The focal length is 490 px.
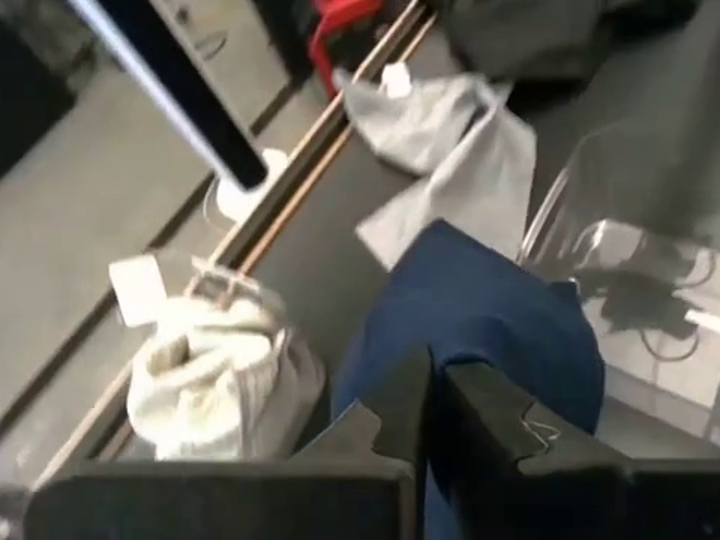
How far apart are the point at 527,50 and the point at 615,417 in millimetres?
366

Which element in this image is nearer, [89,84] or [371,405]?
[371,405]

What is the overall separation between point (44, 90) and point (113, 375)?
1.504 metres

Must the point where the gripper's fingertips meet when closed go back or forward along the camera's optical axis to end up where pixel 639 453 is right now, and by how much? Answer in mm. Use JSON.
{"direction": "forward", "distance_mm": 215}

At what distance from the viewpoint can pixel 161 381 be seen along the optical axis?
35.5 cm

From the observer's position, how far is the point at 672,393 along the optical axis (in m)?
0.335

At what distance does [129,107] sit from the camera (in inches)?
88.66

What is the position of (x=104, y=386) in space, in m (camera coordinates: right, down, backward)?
(-0.788, 0.360, -1.534)

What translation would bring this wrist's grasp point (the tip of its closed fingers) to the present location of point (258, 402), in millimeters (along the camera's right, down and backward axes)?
(-84, 69, -222)

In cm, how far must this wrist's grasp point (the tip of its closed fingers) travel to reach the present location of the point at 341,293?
35.4

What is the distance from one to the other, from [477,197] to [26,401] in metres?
1.715

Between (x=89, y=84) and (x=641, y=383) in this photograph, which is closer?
(x=641, y=383)

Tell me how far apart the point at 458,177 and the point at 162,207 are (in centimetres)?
166.0

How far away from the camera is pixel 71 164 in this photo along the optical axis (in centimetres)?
216.2

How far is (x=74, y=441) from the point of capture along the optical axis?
46.2cm

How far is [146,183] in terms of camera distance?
6.413 feet

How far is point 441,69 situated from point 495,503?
0.576 meters

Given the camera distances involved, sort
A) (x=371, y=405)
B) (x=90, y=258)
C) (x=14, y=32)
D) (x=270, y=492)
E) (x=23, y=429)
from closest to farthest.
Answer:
1. (x=270, y=492)
2. (x=371, y=405)
3. (x=23, y=429)
4. (x=90, y=258)
5. (x=14, y=32)

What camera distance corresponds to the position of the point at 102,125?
7.366 feet

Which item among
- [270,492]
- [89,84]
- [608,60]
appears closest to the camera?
[270,492]

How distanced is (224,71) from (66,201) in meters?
0.859

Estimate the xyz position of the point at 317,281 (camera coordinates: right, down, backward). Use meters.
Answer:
(-0.041, 0.011, -0.475)

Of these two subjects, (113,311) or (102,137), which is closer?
(113,311)

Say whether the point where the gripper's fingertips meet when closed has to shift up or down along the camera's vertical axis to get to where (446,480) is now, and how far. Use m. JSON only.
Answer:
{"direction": "down", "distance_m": 0.019}

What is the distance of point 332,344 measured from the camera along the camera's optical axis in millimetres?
438

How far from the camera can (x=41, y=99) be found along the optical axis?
2266 mm

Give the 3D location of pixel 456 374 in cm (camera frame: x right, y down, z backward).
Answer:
(1.7, 1.8, -8.5)
